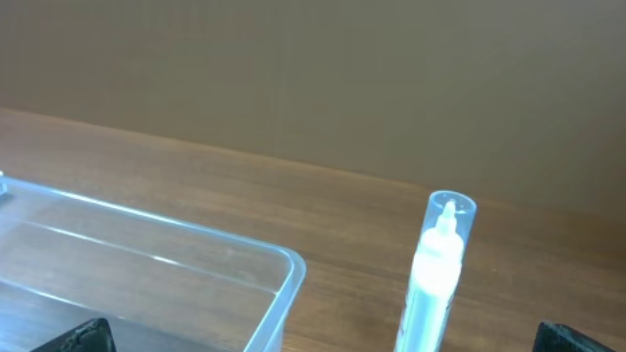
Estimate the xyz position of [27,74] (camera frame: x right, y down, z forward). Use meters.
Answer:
(-0.457, -0.163, 0.722)

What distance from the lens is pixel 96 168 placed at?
57.5cm

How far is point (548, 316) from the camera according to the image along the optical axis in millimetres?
380

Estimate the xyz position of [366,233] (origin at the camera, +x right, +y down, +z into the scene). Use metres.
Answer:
(0.060, 0.064, 0.484)

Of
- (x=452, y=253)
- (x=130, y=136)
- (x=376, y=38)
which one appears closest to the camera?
(x=452, y=253)

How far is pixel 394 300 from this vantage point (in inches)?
15.19

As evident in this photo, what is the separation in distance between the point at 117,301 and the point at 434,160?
0.415 meters

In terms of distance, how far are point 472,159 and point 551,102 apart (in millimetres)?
117

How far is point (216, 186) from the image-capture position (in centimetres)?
55.6

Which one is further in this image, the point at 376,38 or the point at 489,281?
the point at 376,38

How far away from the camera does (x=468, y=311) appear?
380 mm

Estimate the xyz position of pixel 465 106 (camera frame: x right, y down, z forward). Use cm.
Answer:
(19.5, -8.8, 54.6)

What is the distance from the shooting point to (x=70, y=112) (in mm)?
731

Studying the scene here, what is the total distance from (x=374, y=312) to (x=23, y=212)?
369 mm

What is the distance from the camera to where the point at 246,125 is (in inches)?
25.51

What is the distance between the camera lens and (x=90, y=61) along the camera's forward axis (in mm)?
678

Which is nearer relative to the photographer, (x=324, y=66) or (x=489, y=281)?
(x=489, y=281)

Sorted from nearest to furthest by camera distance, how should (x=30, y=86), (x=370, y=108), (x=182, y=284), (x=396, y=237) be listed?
(x=182, y=284)
(x=396, y=237)
(x=370, y=108)
(x=30, y=86)

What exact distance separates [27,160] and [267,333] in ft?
1.653

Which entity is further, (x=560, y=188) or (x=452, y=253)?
(x=560, y=188)

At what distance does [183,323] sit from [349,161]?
349 mm

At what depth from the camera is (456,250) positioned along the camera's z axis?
0.268 metres

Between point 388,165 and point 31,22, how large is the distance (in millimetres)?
577
